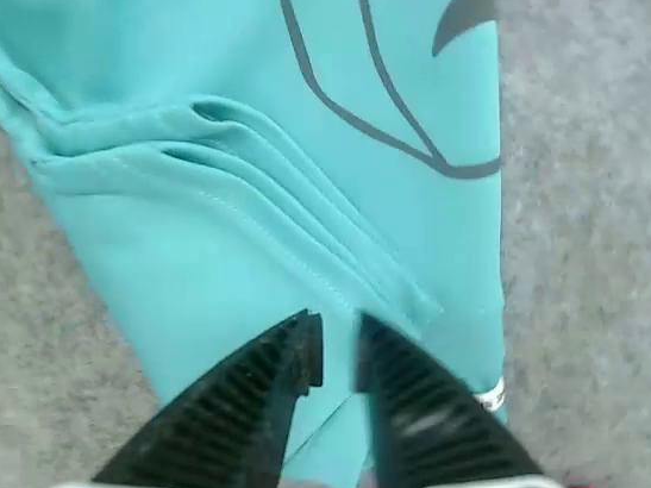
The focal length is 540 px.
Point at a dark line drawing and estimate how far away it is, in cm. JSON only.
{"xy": [454, 25], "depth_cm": 14.8}
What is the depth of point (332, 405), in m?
0.181
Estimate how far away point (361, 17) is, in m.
0.148
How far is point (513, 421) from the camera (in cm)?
21.8
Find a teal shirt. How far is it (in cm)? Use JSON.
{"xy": [250, 150], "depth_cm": 15.7}
